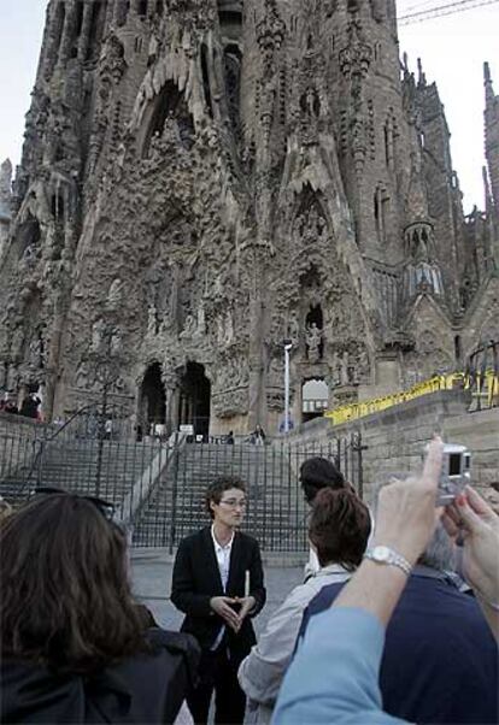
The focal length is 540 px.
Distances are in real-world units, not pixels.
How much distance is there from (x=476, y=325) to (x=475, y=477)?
15.6 m

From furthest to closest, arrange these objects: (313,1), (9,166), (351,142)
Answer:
1. (9,166)
2. (313,1)
3. (351,142)

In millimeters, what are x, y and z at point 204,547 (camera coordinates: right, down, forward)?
(-241, 985, 2896)

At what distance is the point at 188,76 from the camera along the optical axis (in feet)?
85.6

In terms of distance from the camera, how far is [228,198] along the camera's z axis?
23.9 m

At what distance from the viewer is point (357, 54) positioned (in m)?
25.4

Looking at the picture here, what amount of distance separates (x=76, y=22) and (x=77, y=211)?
15.3m

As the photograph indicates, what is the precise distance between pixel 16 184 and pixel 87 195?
5281mm

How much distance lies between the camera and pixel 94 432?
1984 cm

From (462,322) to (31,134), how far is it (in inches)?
998

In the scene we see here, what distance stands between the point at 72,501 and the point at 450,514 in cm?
85

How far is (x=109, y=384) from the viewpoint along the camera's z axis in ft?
78.7

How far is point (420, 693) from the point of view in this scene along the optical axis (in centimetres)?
115

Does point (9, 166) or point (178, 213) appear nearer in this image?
point (178, 213)

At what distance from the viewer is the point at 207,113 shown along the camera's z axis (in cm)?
2566

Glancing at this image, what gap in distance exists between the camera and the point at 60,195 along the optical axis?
26719mm

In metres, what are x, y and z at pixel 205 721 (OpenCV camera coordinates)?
(-0.22, 1.79, 2.70)

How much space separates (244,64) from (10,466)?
2546cm

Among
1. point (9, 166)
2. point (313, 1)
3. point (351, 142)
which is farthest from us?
point (9, 166)

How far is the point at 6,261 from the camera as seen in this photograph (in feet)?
84.3

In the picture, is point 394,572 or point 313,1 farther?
point 313,1

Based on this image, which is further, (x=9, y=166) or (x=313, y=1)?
(x=9, y=166)

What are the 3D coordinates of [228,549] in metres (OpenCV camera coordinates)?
(-0.12, 1.02, 2.97)
